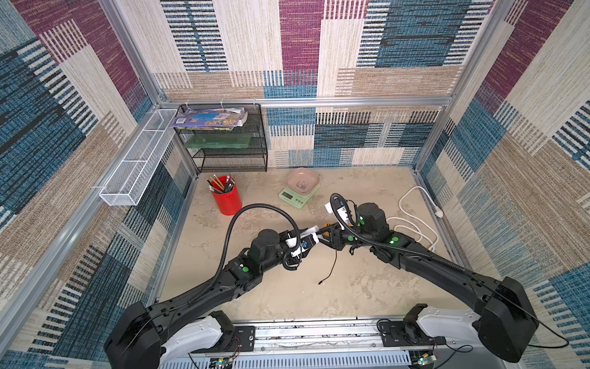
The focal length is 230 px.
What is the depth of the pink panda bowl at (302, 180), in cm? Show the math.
Real size: about 15.7 cm
Opposite edges: (286, 180), (318, 180)
Apparent size = 318 - 286 = 32 px
Distance = focal length * real size / apparent size = 230 * 15.7 / 32 = 112.8 cm
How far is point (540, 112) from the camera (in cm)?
63.1
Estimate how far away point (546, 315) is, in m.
0.635
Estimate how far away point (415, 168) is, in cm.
125.1
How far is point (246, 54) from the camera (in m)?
0.825
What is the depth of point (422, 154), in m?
1.215
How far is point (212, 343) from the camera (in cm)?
62.0
